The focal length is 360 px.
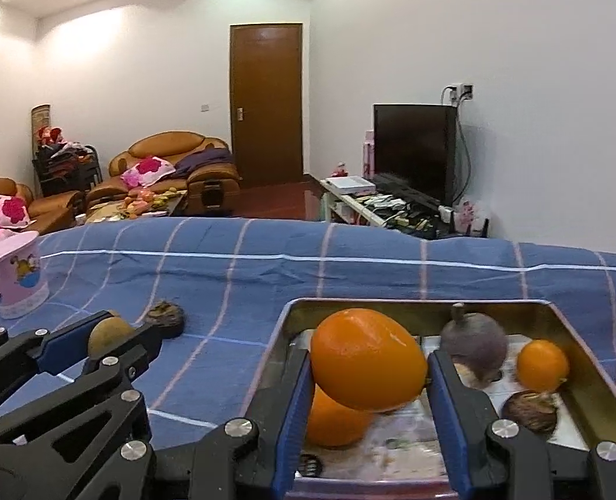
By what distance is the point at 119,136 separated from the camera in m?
3.755

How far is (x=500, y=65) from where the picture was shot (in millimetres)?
1179

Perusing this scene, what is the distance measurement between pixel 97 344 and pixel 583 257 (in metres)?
0.374

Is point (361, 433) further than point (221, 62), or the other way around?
point (221, 62)

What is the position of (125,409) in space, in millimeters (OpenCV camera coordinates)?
(-60, 49, 96)

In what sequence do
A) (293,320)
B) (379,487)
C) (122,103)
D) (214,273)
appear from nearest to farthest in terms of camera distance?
(379,487)
(293,320)
(214,273)
(122,103)

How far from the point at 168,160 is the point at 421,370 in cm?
396.1

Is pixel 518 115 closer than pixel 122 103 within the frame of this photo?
Yes

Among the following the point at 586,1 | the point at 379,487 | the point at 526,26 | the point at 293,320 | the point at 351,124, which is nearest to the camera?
the point at 379,487

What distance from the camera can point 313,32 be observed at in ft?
12.274

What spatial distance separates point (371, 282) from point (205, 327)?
15.4 centimetres

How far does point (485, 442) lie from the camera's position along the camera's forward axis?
6.5cm

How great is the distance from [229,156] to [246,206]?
1.839 ft

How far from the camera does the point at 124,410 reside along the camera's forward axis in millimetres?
96

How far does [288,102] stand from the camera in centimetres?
420.3

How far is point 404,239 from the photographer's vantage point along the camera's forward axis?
31.9 cm

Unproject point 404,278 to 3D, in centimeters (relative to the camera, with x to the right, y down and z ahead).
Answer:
(8.1, 2.4, 29.4)

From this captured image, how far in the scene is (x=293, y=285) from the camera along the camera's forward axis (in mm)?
319

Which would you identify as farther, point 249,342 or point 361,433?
point 249,342

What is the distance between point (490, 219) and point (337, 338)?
1.492 m

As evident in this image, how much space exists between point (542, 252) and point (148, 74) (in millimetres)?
4510

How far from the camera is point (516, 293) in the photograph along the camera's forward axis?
262 millimetres

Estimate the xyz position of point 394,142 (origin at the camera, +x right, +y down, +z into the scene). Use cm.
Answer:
(45.6, -58.9, 184.2)
